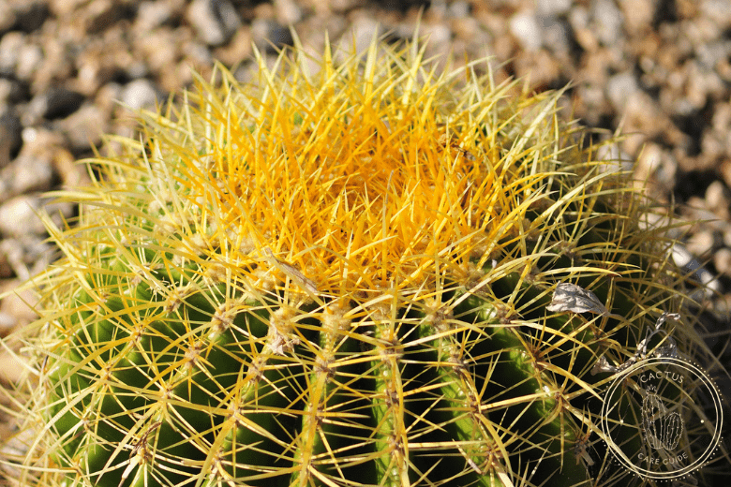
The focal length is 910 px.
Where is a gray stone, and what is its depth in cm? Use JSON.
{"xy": [52, 105], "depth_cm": 39.8}
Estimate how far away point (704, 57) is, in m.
0.44
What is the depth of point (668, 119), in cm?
41.4
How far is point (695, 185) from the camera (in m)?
0.40
